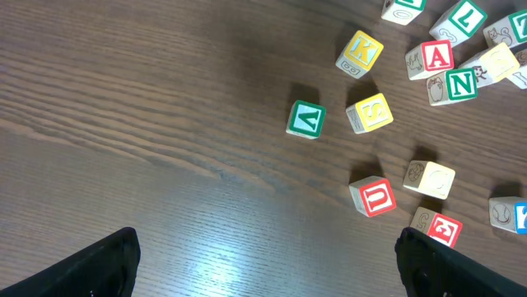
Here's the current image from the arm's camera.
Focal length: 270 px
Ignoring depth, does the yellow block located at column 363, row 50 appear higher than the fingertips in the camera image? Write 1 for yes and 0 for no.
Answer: 1.
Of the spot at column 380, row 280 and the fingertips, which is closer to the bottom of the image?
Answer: The spot at column 380, row 280.
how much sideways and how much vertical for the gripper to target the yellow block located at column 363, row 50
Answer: 0.096 m to the right, 0.044 m up.
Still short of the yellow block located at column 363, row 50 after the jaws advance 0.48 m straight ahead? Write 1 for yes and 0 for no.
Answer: 0
